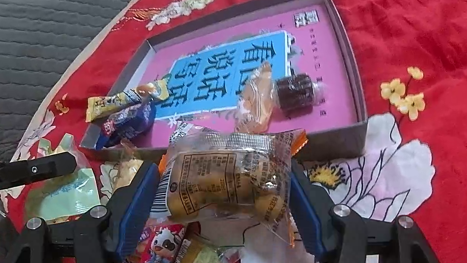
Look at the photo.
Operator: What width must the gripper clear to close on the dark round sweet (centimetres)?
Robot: 2.8
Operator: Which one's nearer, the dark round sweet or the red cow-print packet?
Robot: red cow-print packet
